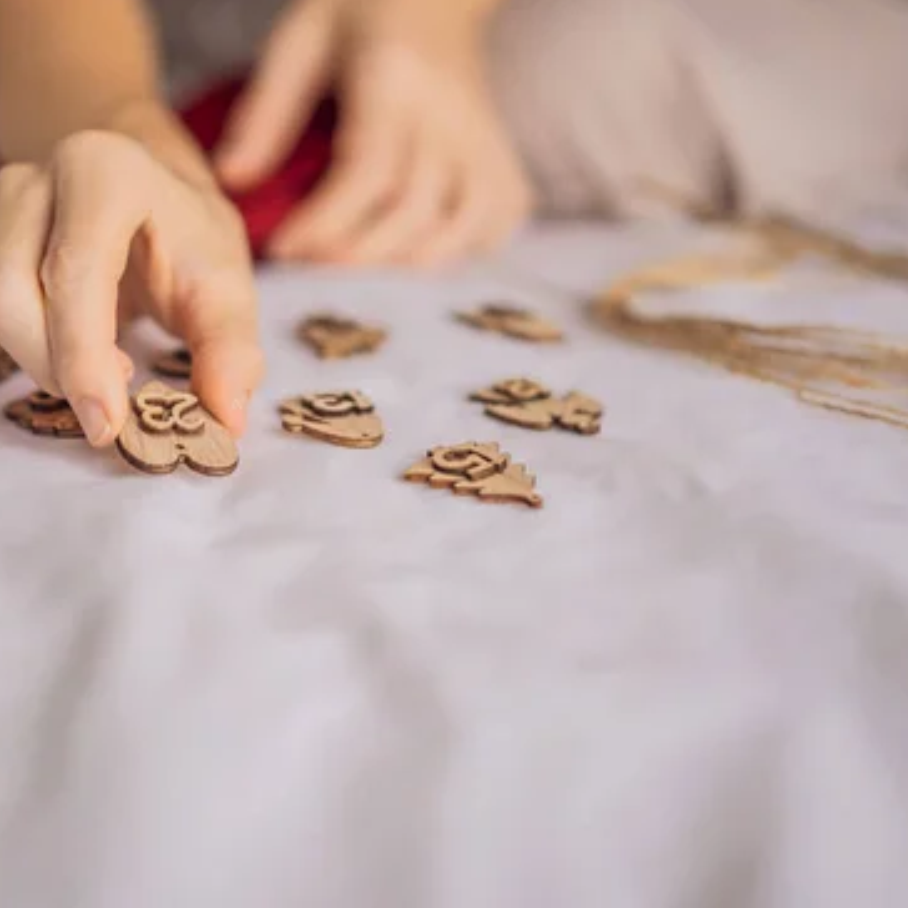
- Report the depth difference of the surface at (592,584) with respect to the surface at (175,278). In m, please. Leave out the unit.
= -0.071
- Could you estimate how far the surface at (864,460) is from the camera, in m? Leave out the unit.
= 0.527
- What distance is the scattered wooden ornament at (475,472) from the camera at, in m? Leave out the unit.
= 0.508
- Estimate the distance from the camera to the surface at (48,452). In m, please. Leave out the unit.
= 0.516
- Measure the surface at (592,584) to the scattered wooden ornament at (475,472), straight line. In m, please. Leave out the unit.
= 0.050
